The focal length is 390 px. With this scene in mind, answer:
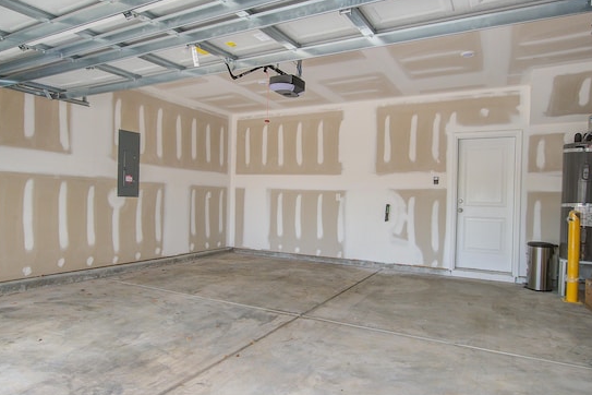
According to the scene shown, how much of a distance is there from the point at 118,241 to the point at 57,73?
255 centimetres

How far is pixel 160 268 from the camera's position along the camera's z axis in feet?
19.3

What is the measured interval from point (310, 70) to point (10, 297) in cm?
422

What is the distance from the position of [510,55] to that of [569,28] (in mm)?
678

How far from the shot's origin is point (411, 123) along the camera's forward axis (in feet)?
20.0

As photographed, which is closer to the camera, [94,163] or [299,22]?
[299,22]

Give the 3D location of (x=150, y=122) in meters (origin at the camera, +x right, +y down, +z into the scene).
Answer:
(-2.22, -1.14, 5.91)

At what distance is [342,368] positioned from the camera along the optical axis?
2.60 metres

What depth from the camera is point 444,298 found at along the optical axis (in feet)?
14.8

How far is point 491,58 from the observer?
4.27 meters

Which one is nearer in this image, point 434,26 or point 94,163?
point 434,26

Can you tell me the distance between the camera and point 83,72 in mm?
3985

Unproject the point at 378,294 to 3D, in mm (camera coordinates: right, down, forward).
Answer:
(989, 1156, 4646)

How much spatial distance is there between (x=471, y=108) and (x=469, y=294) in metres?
2.68

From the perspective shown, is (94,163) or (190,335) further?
(94,163)

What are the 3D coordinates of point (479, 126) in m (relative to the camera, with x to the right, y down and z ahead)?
(2.64, -1.03, 5.66)

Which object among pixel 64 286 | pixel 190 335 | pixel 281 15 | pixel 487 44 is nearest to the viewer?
pixel 281 15

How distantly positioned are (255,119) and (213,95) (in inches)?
55.2

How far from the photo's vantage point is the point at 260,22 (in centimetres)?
260

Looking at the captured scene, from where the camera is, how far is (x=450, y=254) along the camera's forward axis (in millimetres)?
5824

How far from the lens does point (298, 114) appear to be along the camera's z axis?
7.01 metres

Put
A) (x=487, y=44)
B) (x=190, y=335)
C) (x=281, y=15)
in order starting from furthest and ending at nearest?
(x=487, y=44) → (x=190, y=335) → (x=281, y=15)

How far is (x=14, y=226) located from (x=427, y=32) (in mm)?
4673
